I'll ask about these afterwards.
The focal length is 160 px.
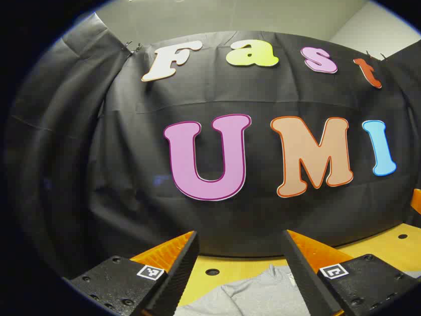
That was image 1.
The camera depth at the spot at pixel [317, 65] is 53.3 centimeters.
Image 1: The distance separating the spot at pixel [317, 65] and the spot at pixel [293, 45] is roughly 19.0 centimeters.
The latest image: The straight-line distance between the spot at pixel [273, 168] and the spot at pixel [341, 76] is 65.5 centimeters.
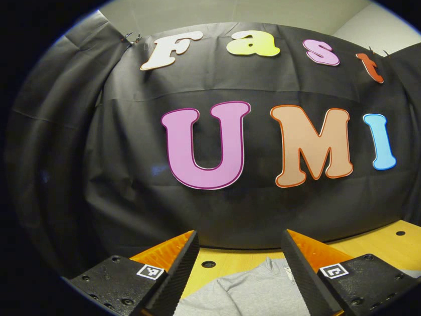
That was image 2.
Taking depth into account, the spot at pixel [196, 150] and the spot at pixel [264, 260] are 51.9 centimeters apart.
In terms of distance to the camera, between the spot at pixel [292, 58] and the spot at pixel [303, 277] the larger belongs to the spot at pixel [292, 58].
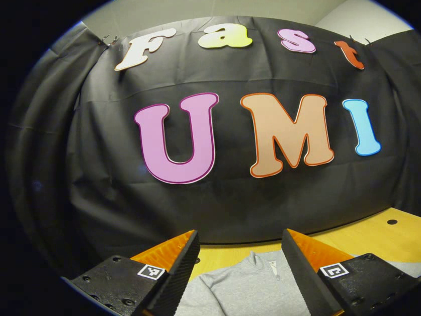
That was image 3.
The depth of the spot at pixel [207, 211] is 54.5 centimeters.
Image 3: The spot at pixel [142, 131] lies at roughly 56.5 centimeters from the camera.
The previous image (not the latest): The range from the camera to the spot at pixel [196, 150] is 56.7 centimeters.
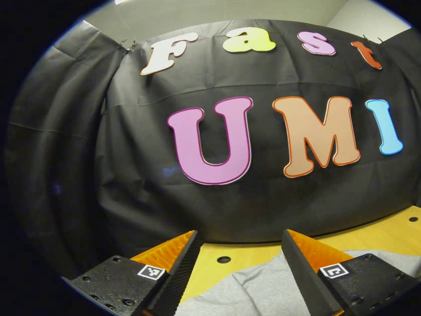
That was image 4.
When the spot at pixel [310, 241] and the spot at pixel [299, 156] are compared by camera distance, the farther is the spot at pixel [299, 156].
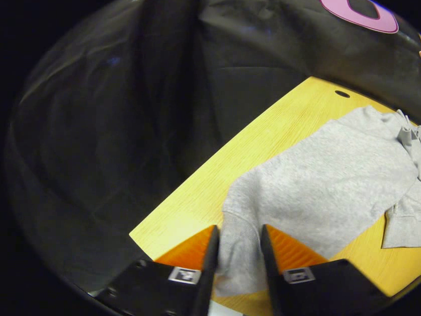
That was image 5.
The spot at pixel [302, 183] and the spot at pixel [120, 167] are 42.1 centimeters apart.
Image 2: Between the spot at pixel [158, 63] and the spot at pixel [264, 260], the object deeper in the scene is the spot at pixel [158, 63].
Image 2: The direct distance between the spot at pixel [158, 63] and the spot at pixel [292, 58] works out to 61.6 centimeters.
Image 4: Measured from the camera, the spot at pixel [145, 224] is 61.2 centimeters away.
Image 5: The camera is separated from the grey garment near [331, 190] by 14.1 centimeters.
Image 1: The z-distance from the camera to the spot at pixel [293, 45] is 56.9 centimeters.
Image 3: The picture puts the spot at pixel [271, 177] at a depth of 50.2 centimeters.
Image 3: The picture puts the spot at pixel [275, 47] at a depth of 51.1 centimeters.
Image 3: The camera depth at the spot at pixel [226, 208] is 53.2 centimeters.
